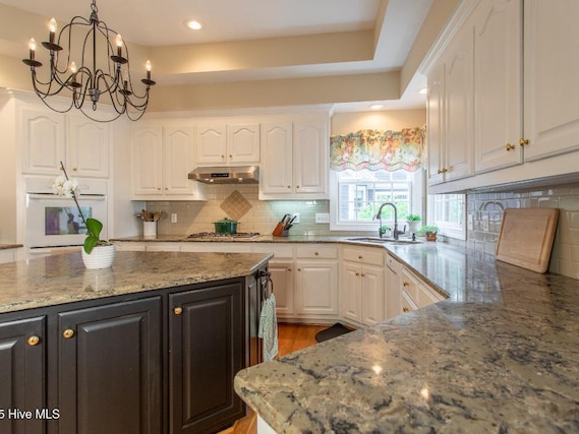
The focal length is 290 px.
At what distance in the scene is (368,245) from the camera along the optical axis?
2722 mm

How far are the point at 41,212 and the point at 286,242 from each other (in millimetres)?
2511

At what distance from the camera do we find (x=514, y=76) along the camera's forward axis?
113 centimetres

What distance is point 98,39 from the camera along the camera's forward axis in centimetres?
278

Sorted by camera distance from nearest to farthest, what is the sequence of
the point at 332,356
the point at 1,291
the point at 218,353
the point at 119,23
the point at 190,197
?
the point at 332,356, the point at 1,291, the point at 218,353, the point at 119,23, the point at 190,197

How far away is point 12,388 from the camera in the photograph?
1084 millimetres

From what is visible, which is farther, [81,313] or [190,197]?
[190,197]

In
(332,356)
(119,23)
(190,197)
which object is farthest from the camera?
(190,197)

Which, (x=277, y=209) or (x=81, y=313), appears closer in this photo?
(x=81, y=313)

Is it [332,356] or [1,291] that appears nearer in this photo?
[332,356]

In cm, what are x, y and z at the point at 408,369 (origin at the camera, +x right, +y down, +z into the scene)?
(23, 29, 54)

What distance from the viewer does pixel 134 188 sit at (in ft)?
11.5

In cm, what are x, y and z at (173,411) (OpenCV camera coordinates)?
(-56, 93, 139)

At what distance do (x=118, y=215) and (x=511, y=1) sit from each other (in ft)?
12.3

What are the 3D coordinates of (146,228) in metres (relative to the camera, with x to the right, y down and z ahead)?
(-1.81, 0.14, 3.65)

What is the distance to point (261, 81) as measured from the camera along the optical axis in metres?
3.17

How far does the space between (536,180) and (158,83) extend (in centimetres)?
353

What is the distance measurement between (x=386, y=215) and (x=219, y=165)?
81.4 inches

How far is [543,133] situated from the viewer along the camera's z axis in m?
0.99

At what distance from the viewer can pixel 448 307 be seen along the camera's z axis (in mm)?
919

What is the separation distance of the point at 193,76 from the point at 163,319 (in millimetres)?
2632

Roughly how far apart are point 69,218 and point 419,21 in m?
3.74

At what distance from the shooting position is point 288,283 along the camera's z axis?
301 centimetres
